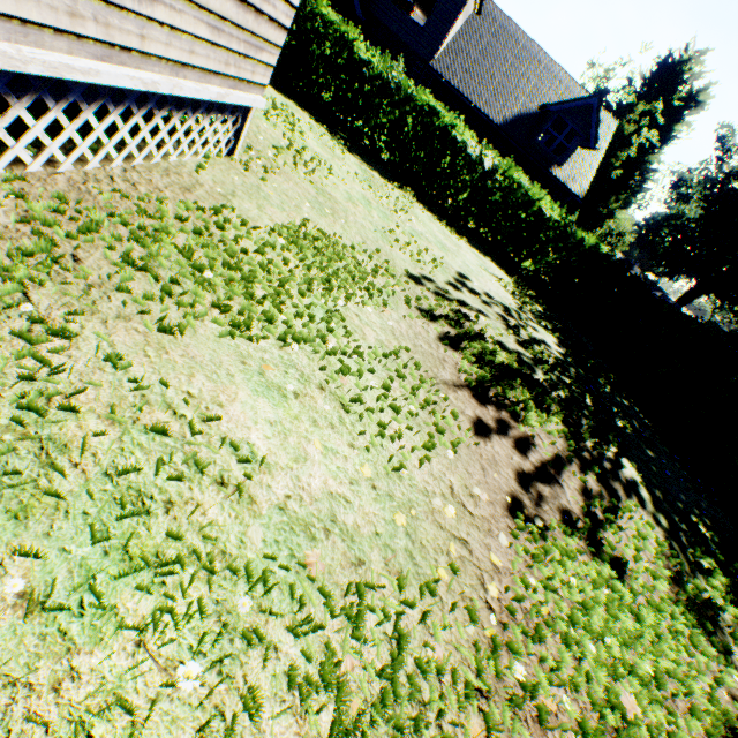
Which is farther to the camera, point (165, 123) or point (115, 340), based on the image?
point (165, 123)

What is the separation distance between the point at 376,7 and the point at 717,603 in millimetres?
24438

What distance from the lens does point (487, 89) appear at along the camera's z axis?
19.2 m

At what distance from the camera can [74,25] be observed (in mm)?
2533

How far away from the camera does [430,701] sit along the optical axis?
1889 mm

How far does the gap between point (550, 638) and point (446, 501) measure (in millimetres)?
1116

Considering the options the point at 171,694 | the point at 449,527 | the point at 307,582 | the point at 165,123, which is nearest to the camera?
the point at 171,694

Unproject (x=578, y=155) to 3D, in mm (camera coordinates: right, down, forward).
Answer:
(11663, -11920, 20562)

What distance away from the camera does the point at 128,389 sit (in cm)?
210

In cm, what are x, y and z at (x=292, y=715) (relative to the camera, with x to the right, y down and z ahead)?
(-33, 150, 160)

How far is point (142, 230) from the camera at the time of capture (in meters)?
3.26

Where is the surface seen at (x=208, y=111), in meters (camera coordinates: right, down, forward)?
(-2.00, -3.20, 4.58)

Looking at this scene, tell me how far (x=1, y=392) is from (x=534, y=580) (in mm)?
3566

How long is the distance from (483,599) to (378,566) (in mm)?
840

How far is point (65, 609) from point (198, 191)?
170 inches

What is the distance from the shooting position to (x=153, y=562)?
1677 mm

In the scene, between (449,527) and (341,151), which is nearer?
(449,527)

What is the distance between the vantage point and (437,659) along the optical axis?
200 centimetres

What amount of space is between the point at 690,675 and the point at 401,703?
120 inches

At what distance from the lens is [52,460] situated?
5.54 feet

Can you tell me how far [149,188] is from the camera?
3.84 metres

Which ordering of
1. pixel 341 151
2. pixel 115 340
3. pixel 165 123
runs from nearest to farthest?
pixel 115 340
pixel 165 123
pixel 341 151
